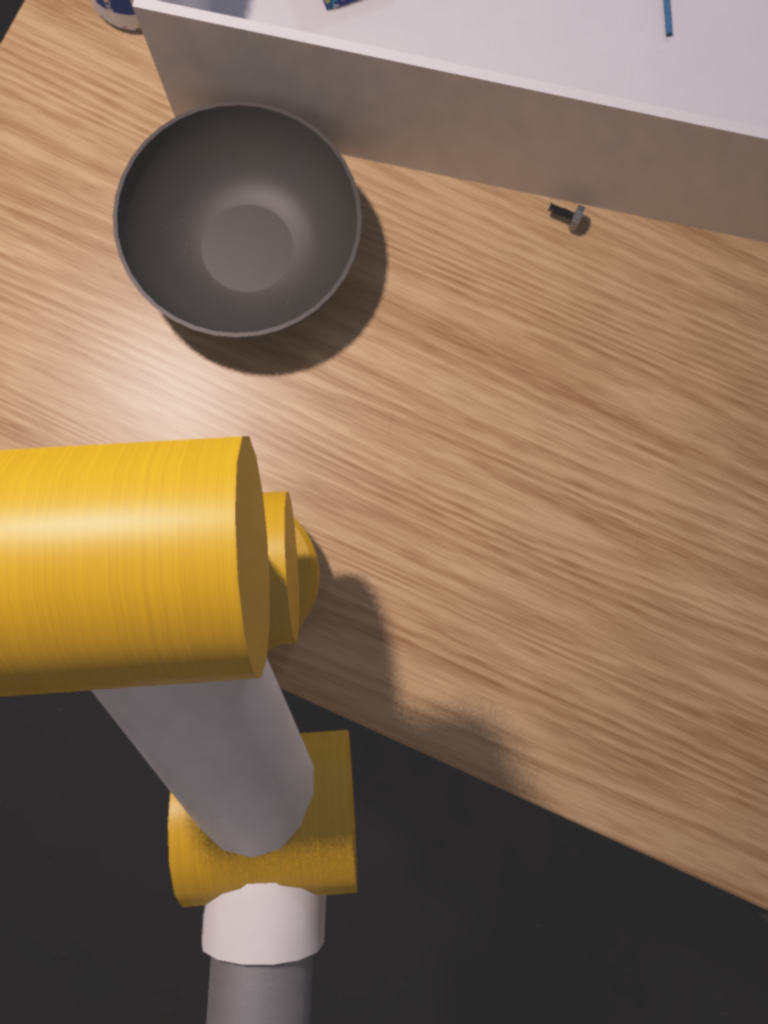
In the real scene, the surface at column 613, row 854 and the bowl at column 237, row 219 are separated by 119 cm, point to point.
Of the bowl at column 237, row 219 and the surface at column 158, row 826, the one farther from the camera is the surface at column 158, row 826.
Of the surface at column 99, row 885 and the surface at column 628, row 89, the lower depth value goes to the surface at column 628, row 89.
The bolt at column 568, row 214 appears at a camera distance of 60 cm.
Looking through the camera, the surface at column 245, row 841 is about 39 cm away.
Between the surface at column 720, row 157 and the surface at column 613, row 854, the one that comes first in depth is the surface at column 720, row 157.
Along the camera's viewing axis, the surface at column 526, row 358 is 60 cm out.
